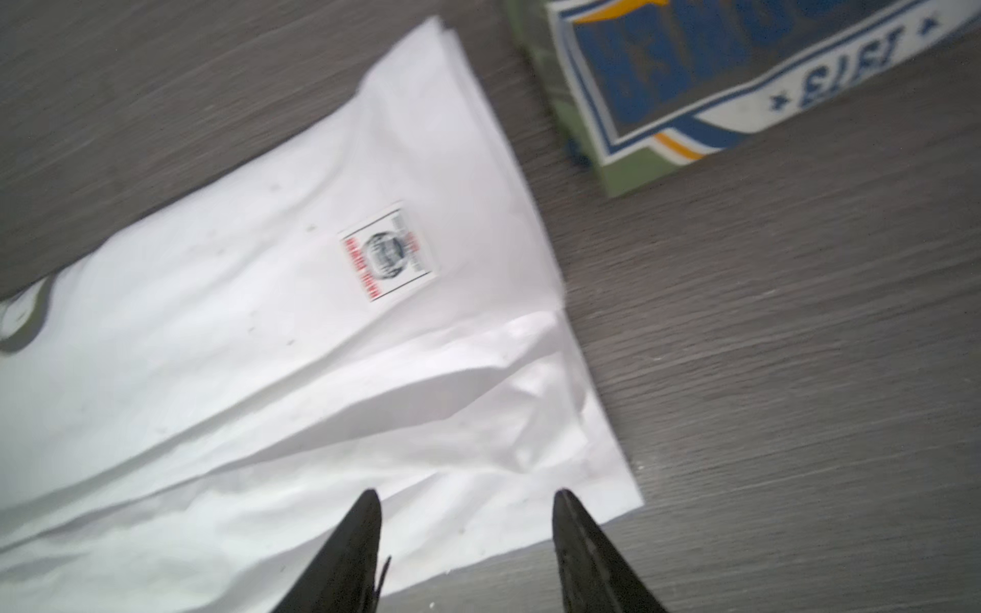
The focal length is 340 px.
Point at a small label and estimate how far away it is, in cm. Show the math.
Position in the image: (387, 252)
Endpoints: (369, 223), (403, 288)
Span in pixels = sqrt((403 - 369)**2 + (288 - 223)**2) = 73 px
True span ~ 3.7 cm
Depth = focal length * true span / span in pixels = 340 * 3.7 / 73 = 17.2 cm
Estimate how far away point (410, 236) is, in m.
0.178
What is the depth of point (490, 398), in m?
0.181
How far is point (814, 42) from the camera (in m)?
0.122
